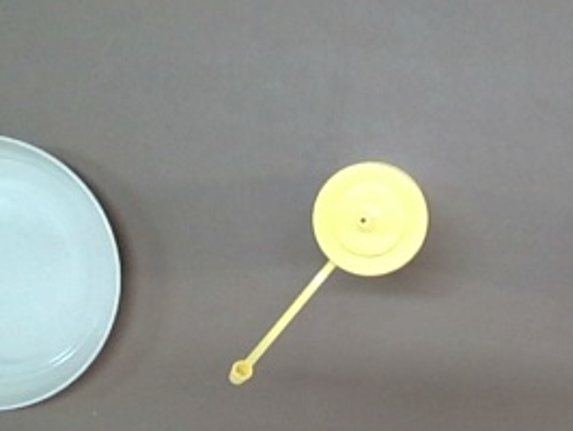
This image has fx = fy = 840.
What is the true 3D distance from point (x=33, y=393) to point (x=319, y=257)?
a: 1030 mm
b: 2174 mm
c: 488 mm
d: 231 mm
d: 231 mm
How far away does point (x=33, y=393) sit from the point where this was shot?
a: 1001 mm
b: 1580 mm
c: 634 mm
c: 634 mm
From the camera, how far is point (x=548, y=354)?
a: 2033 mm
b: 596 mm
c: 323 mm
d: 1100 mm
b: 596 mm
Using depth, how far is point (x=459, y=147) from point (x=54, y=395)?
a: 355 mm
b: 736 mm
a: 355 mm
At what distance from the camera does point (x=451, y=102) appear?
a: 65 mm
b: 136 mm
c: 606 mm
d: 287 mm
c: 606 mm
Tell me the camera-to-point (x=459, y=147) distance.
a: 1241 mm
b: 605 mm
b: 605 mm
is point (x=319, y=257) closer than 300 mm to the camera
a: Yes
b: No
b: No
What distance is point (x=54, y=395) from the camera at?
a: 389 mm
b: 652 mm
b: 652 mm
